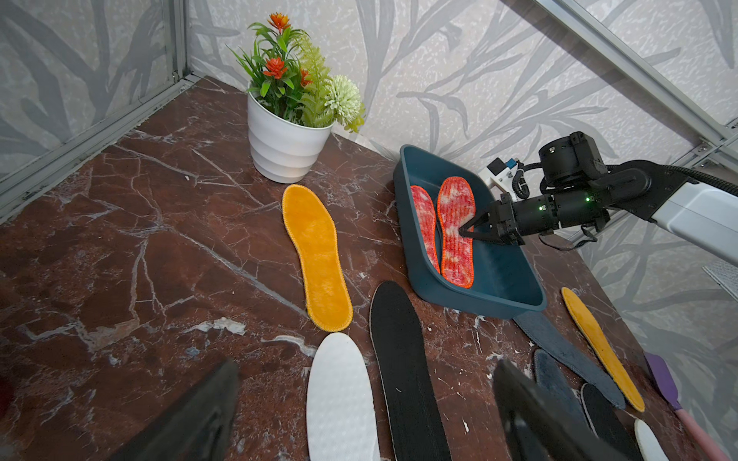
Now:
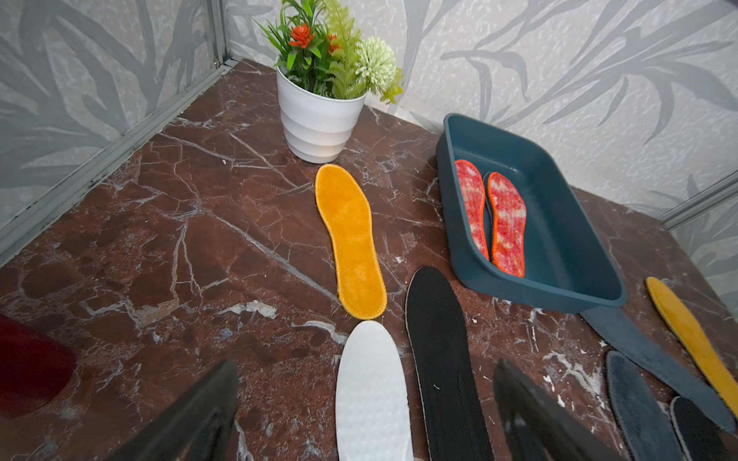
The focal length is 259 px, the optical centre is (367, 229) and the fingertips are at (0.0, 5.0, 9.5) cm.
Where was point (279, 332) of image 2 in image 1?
[249, 348]
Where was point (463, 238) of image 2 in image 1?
[419, 256]
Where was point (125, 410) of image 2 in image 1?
[77, 441]
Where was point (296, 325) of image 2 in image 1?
[266, 340]
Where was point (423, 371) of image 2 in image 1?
[387, 377]
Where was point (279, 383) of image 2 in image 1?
[250, 398]
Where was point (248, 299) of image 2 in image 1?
[215, 317]
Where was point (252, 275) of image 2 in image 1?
[219, 292]
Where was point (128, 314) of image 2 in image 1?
[79, 337]
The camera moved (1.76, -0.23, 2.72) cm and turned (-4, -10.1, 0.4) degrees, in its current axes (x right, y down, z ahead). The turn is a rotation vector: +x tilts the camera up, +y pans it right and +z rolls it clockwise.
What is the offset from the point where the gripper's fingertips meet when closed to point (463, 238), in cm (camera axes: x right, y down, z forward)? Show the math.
Same point in image 1: (419, 256)
Lens distortion: small
Without the rotation = (419, 256) rotated by (4, 10.1, -0.4) degrees = (469, 238)
Shift in x = 469 − 463 = 6 px, too small to triangulate
Depth ≈ 33.1 cm
Right of the camera = (x − centre x) × depth ÷ focal length = (463 − 367) × 33.1 ÷ 259 = 12.3 cm
Down from the camera = (y − centre y) × depth ÷ focal length = (238 − 229) × 33.1 ÷ 259 = 1.2 cm
Offset = (right, down, depth) − fingertips = (12.3, 1.2, 33.1) − (0.0, 5.0, 9.5) = (12.3, -3.8, 23.6) cm
Between the fingers? no
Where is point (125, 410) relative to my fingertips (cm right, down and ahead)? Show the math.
Same point in image 1: (77, 441)
Lens distortion: small
Without the rotation = (77, 441) rotated by (4, 10.1, -0.4) degrees = (175, 386)
Shift in x = 175 − 125 = 50 px
Pixels from centre = 175 − 367 = -192 px
Depth = (focal length × move right − pixels from centre × move ahead) ÷ shift = (259 × 1.76 − (-192) × 2.72) ÷ 50 = (455.84 − (-522.24)) ÷ 50 = 978.08 ÷ 50 = 19.6 cm
Right of the camera ≈ -18.4 cm
Down from the camera ≈ 12.9 cm
Offset = (right, down, depth) − fingertips = (-18.4, 12.9, 19.6) − (0.0, 5.0, 9.5) = (-18.4, 7.9, 10.1) cm
Between the fingers? no
